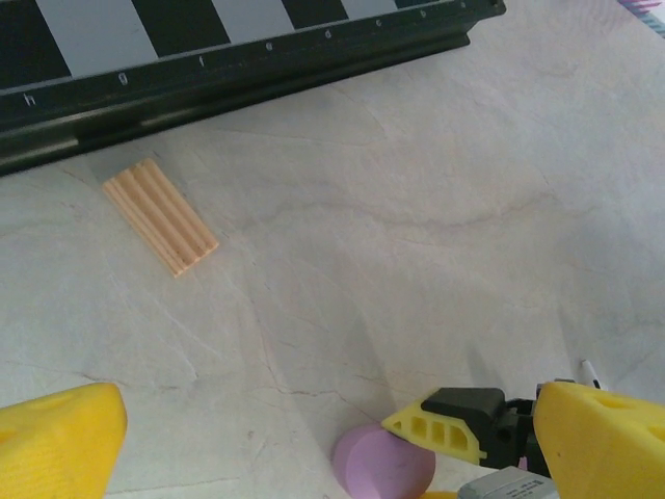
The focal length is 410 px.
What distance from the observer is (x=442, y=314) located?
288 millimetres

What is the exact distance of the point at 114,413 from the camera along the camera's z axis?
0.09 meters

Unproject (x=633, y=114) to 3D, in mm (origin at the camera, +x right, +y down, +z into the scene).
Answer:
(320, -142, 421)

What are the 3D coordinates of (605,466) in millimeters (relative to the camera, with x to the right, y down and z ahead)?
(48, 37, 69)

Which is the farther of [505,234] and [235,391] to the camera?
[505,234]

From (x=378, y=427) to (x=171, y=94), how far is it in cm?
21.2

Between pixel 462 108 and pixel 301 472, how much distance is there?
28.9 cm

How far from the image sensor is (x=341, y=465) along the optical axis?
0.23 meters

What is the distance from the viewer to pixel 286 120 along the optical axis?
0.875 ft

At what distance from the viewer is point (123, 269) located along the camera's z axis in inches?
8.49

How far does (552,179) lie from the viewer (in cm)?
35.6

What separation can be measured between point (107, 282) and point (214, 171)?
0.09 meters

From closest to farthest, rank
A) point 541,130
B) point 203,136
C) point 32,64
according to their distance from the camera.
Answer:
1. point 32,64
2. point 203,136
3. point 541,130

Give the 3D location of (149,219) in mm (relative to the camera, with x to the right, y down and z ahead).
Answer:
(-92, -16, 212)

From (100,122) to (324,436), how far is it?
8.26 inches

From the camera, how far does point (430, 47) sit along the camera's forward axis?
0.32m

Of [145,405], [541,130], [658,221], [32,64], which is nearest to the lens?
[32,64]

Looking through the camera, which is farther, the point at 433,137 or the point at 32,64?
the point at 433,137

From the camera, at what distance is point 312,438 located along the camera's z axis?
0.24 meters

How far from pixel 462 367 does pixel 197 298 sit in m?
0.19

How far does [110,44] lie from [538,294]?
0.33 metres

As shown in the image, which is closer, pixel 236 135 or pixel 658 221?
pixel 236 135

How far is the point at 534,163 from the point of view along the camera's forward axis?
0.35 metres
